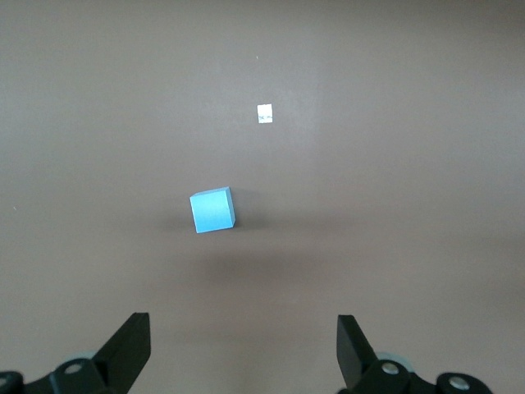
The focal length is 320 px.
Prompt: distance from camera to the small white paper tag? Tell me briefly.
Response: Roughly 54.3 centimetres.

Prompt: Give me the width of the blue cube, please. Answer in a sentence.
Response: I'd estimate 6.8 centimetres.

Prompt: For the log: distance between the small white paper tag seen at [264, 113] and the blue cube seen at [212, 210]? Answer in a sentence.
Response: I get 18.6 centimetres.

